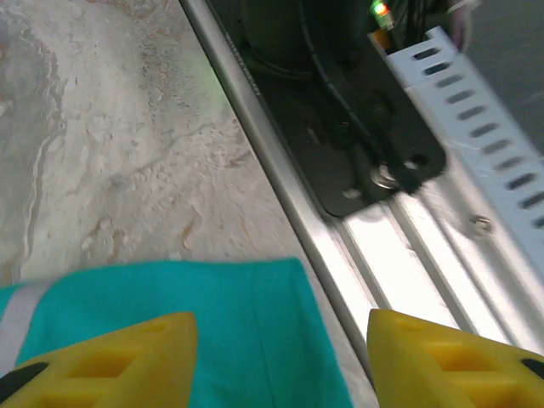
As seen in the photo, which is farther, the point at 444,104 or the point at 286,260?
the point at 444,104

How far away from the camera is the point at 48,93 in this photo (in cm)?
17.3

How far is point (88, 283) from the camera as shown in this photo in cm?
13.9

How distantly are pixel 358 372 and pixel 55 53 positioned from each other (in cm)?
22.2

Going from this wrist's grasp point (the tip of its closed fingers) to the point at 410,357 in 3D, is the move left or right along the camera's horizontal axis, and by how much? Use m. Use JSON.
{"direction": "right", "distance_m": 0.025}

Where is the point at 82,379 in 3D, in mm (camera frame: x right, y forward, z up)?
(-35, 59, -31)

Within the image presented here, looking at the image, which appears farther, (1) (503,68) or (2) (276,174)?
(1) (503,68)

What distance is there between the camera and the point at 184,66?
0.181 m

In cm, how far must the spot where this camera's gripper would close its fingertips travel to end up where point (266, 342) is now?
5.2

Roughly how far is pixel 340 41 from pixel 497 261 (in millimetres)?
126

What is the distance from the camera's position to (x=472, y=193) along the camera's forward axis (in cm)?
16.5

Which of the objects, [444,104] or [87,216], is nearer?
[87,216]

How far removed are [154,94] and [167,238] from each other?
78mm

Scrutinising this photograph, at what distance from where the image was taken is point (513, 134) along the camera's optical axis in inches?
6.91

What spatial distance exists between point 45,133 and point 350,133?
153 mm

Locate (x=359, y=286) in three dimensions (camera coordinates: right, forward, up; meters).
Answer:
(0.038, 0.152, -0.037)

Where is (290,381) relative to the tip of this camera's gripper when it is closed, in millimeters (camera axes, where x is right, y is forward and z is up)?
(4, 43, -38)

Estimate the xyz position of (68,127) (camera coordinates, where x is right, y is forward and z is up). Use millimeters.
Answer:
(-106, 168, 39)

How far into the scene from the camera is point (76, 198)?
15.7 centimetres

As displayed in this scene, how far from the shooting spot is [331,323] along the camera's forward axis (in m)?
0.146

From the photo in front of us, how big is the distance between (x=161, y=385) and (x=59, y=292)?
96 millimetres

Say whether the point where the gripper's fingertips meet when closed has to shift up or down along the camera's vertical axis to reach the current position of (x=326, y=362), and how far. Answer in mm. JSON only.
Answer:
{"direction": "down", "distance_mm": 31}

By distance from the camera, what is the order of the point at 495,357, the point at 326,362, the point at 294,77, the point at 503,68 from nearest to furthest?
the point at 495,357 < the point at 326,362 < the point at 294,77 < the point at 503,68

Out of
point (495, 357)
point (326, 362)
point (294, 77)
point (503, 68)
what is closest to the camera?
point (495, 357)

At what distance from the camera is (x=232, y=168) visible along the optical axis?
0.540 ft

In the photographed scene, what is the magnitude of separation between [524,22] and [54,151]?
0.275 metres

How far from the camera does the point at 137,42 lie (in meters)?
0.185
